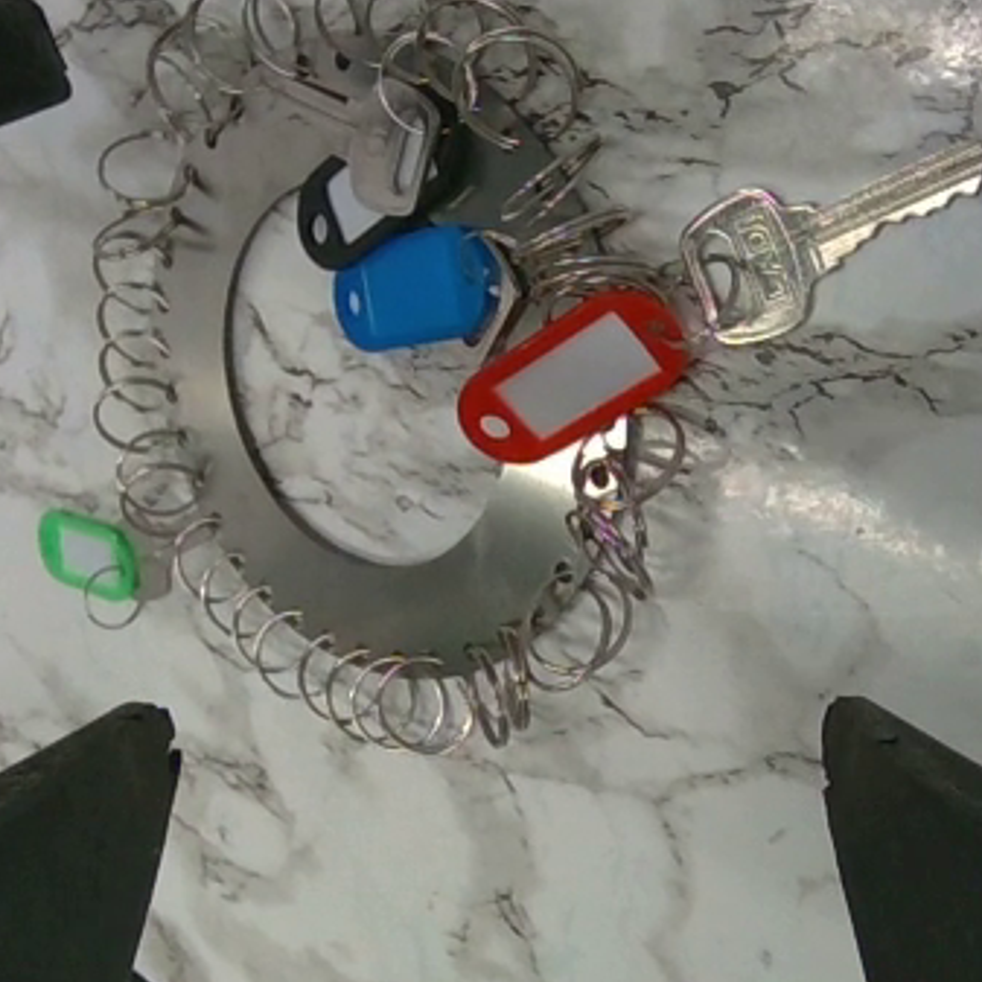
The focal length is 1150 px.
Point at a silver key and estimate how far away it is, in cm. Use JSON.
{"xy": [823, 231], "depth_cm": 18.7}
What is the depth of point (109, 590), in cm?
33.7
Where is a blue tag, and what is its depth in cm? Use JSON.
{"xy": [415, 289], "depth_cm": 23.4}
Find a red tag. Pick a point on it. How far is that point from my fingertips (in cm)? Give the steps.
Where the fingertips would meet: pixel (491, 723), depth ~ 14.9 cm
Red tag: pixel (569, 377), depth ~ 21.1 cm
Forward = object depth - fingertip depth = 21.1 - 14.9 = 6.2 cm
Right of the fingertips ~ 1.2 cm
Down from the fingertips ~ -5.5 cm
Distance = sqrt(forward**2 + right**2 + down**2) = sqrt(6.2**2 + 1.2**2 + (-5.5)**2) = 8.4 cm
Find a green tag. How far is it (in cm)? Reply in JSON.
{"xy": [88, 558], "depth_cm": 34.0}
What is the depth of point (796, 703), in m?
0.215
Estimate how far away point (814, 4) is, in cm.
17.9
